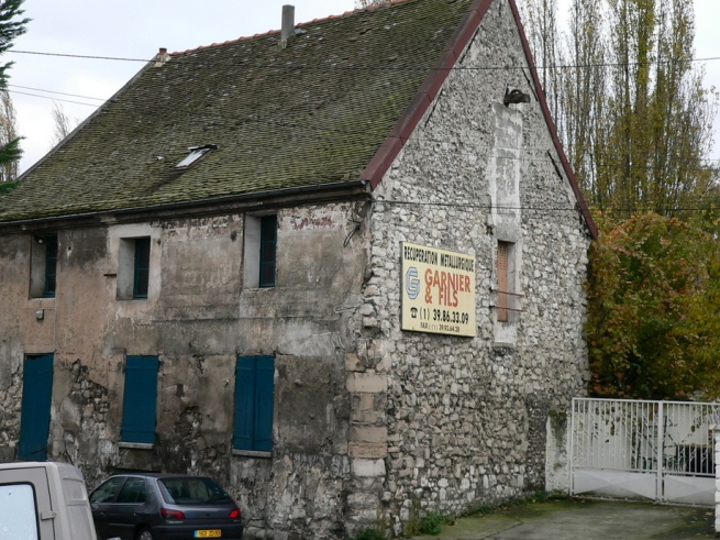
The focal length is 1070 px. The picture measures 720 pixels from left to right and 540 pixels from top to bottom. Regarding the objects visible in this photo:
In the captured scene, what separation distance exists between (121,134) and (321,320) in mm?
9360

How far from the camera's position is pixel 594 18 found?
32.7 m

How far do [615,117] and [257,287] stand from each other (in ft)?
55.0

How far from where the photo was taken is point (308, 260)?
1790cm

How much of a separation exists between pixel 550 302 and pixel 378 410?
6.22 m

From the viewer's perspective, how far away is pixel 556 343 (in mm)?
21939

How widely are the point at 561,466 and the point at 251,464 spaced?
21.5 feet

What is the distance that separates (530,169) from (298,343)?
21.8 feet

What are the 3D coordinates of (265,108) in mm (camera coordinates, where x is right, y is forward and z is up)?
(-1913, 21607, 3270)

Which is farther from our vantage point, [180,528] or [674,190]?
[674,190]

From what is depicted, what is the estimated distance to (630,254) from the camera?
75.0 feet

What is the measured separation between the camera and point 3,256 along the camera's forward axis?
22975 mm

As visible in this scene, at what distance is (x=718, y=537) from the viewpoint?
16.1 metres

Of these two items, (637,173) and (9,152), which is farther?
(637,173)

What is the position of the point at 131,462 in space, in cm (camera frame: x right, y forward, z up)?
(-430, 2012, -362)

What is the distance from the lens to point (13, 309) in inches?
890

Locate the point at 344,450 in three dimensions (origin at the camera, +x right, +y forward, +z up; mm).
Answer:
(-244, 16920, -2861)

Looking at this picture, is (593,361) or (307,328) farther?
(593,361)

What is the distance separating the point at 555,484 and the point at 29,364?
435 inches

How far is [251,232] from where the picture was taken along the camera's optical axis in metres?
18.9

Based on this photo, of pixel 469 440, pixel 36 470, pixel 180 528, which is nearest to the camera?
pixel 36 470

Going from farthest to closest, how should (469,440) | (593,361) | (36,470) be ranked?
(593,361)
(469,440)
(36,470)

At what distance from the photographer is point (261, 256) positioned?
62.3 ft
